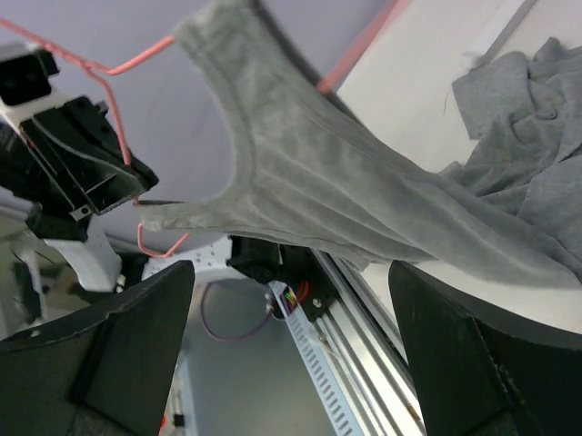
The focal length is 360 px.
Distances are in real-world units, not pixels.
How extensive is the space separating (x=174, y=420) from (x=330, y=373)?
48.5 cm

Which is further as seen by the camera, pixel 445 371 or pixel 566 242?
pixel 566 242

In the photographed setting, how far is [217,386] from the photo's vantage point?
73.3cm

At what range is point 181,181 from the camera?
804mm

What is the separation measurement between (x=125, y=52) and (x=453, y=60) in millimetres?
557

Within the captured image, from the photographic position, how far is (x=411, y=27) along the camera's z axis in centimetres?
65.5

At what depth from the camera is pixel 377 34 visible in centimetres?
73.8

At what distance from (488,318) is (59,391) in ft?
0.303

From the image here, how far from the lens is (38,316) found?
51.9cm

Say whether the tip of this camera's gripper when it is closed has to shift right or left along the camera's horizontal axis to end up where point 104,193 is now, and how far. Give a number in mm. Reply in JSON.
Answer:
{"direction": "left", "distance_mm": 168}

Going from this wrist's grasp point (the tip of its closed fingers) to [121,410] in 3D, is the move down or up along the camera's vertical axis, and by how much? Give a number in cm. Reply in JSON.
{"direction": "down", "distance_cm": 2.8}

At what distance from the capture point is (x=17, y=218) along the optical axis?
688mm

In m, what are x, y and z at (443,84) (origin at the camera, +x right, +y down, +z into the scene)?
(0.231, -0.213, 0.549)

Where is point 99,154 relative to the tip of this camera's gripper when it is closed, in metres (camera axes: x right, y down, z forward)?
(-0.161, -0.075, 0.146)

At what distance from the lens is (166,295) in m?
0.118

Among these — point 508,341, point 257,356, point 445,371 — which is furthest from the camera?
point 257,356

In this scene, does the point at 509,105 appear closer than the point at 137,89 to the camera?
Yes

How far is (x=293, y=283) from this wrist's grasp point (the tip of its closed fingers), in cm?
47.9

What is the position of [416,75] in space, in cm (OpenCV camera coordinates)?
(20.7, -24.8, 60.0)

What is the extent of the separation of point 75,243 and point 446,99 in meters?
0.566

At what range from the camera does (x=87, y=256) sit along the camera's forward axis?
0.509 m

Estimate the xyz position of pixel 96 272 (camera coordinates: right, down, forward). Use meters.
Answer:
(-0.309, 0.080, 0.552)

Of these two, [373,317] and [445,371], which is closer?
[445,371]

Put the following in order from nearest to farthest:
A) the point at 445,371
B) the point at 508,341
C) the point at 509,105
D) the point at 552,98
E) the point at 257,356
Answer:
the point at 508,341 → the point at 445,371 → the point at 552,98 → the point at 509,105 → the point at 257,356

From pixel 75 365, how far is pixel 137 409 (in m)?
0.035

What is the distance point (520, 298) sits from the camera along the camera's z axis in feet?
1.207

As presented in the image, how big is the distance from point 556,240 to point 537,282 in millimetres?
45
